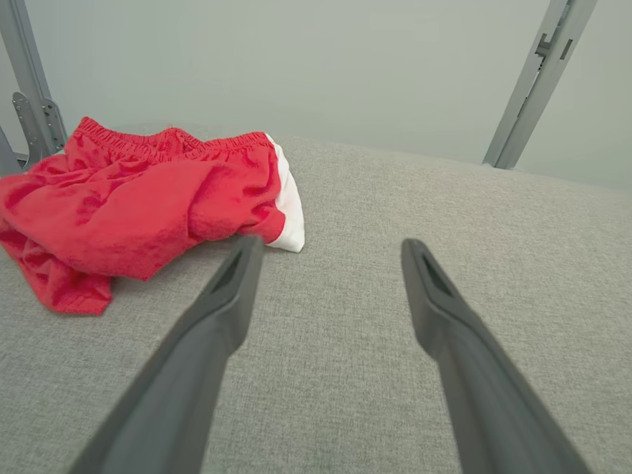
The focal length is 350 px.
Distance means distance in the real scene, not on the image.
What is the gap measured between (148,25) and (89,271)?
24.37 inches

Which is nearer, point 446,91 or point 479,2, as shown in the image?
point 479,2

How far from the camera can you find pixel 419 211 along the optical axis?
0.310m

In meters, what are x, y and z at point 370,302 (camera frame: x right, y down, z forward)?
(0.035, 0.042, 0.225)

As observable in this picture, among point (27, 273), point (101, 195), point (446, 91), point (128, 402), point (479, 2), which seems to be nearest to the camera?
point (128, 402)

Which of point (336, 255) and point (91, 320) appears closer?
point (91, 320)

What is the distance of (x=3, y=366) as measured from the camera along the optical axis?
17.4cm

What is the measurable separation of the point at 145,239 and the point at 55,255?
47mm

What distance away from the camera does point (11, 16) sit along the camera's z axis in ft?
1.986

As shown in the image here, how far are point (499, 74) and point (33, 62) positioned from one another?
0.906 m

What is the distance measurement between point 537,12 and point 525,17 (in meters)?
0.019

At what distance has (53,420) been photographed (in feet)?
0.523

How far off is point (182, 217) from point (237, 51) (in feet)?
1.794

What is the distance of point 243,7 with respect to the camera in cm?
59.0

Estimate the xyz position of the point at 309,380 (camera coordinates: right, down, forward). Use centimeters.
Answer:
(-0.3, 7.6, 18.5)

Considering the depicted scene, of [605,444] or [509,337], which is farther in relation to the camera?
[509,337]

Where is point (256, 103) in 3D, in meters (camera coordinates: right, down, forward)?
(-0.119, -0.268, 0.689)

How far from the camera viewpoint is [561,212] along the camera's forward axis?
34.4 centimetres

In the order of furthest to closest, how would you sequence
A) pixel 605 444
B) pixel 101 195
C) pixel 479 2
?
pixel 479 2, pixel 101 195, pixel 605 444

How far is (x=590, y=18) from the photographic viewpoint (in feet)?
1.806

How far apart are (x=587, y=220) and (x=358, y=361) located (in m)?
0.297

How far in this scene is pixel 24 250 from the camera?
0.204 m

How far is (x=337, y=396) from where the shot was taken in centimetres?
18.0
